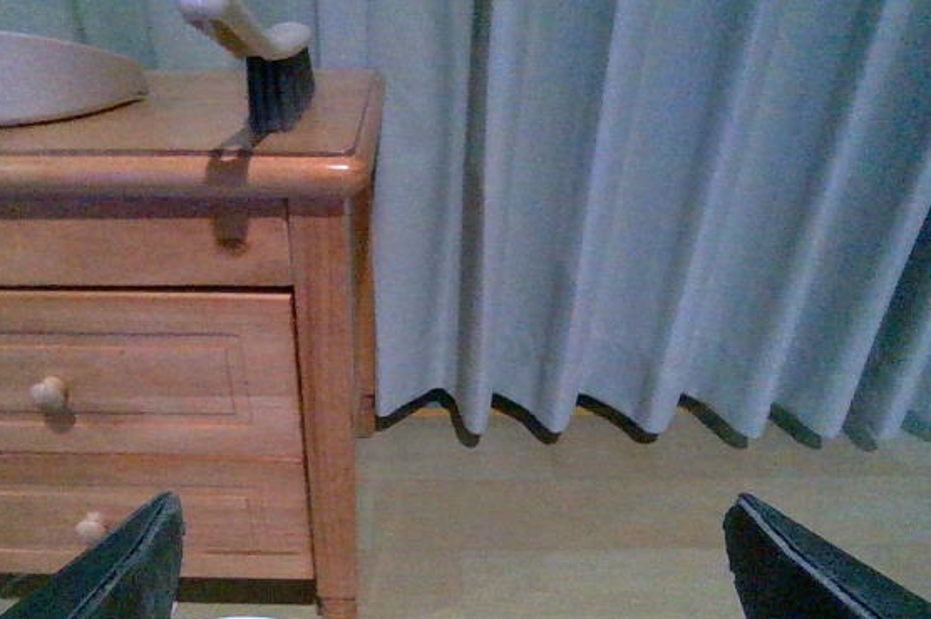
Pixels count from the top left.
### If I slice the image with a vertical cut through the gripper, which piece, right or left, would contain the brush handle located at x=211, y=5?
Left

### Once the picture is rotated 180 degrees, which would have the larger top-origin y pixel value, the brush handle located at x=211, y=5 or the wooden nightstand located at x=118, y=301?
The brush handle

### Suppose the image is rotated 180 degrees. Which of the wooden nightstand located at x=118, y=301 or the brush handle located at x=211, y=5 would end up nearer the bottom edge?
The brush handle

